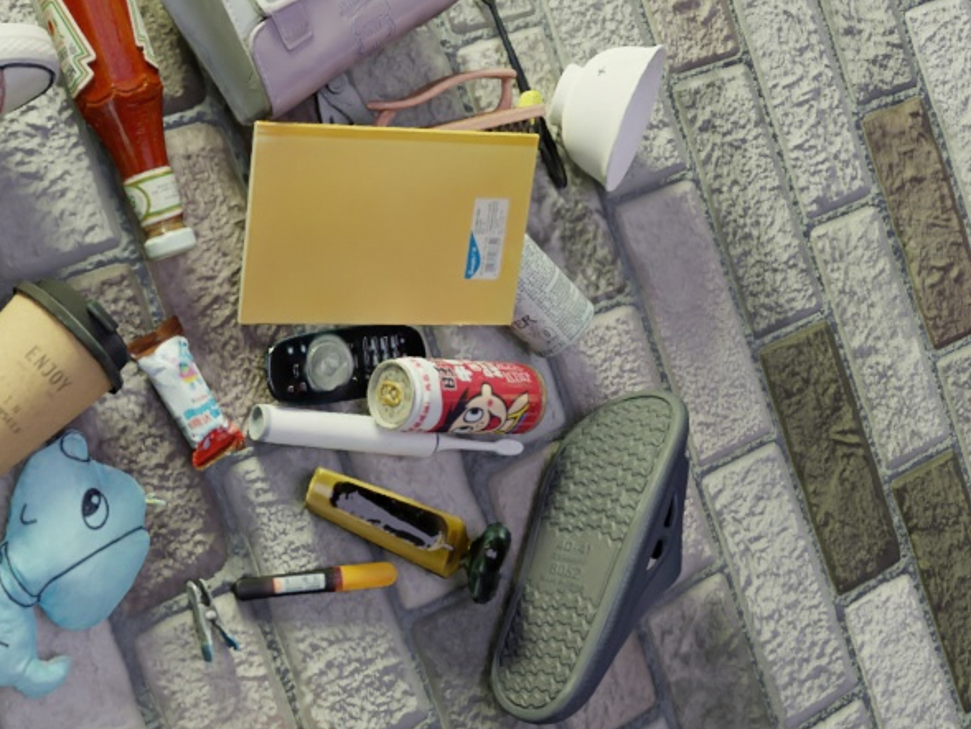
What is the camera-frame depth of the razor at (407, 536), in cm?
108.0
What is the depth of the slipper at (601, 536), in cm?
113.9
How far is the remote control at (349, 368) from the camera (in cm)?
108.4
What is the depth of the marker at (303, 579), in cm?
106.6
